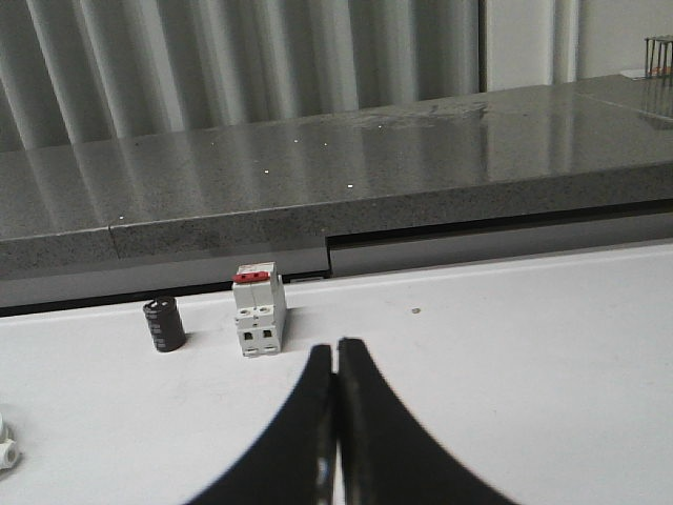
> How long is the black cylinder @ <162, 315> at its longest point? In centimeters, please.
Estimated 5.3 cm.
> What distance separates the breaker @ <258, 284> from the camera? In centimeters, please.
About 46.5 cm.
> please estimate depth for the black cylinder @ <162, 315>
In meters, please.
Around 0.488 m.
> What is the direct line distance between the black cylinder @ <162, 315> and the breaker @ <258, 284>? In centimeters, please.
Around 10.0 cm, point to point.
